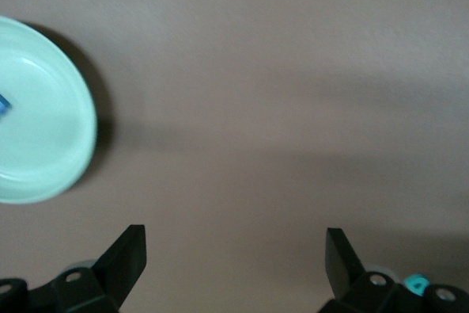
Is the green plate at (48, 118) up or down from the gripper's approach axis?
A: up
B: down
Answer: A
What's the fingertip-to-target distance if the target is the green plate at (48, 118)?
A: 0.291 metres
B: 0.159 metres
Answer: A
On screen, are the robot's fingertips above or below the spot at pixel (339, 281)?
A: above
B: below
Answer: A
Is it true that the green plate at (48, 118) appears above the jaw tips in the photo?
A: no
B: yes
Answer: B
